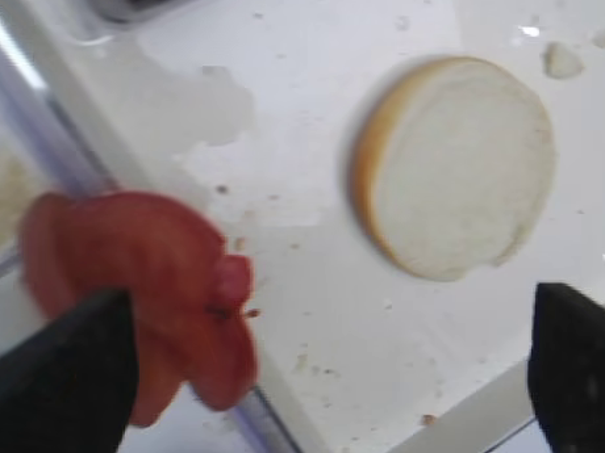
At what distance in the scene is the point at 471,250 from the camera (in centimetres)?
28.0

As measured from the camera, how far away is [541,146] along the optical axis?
0.278m

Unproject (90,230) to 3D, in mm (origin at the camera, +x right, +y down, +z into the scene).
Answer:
(-64, 1, 198)

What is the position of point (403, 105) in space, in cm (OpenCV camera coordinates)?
(3.8, -4.6, 23.9)

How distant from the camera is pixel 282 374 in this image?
0.280 metres

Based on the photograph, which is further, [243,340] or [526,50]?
[526,50]

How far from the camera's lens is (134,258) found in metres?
0.202

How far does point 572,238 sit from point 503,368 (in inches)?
2.79

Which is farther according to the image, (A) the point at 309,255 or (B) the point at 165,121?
(A) the point at 309,255

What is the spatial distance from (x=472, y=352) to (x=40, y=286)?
0.196m

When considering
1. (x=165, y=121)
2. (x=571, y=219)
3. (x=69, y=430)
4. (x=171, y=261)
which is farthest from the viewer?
(x=571, y=219)

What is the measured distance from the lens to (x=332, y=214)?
0.861 ft

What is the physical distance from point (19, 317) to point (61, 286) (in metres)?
0.063

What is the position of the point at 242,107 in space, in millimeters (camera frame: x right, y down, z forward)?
(-22, -45, 238)

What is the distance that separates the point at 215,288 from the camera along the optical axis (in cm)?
20.6

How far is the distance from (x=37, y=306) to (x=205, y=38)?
0.104 m

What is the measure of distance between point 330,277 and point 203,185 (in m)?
0.067

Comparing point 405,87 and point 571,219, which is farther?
point 571,219

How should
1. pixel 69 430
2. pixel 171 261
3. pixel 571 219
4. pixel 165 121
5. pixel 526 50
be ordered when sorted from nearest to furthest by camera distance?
pixel 69 430, pixel 171 261, pixel 165 121, pixel 526 50, pixel 571 219

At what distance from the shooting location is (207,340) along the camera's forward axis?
21.5cm

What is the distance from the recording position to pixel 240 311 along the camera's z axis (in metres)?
0.214

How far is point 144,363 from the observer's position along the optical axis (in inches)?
8.87

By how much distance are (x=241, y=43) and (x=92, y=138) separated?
62mm
